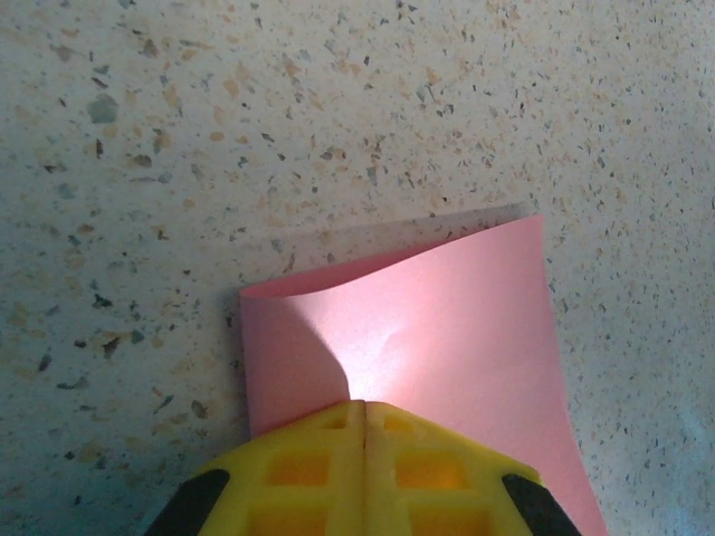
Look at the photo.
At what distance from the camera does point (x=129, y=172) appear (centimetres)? Roughly 7 cm
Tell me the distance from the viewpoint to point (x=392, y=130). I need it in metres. Roughly 0.11 m
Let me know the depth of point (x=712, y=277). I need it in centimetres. Roughly 20 cm
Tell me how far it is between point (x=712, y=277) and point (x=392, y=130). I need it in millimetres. Roughly 189 mm
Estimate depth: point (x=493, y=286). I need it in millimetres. Roughly 117 mm
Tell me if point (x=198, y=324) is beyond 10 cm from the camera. Nope
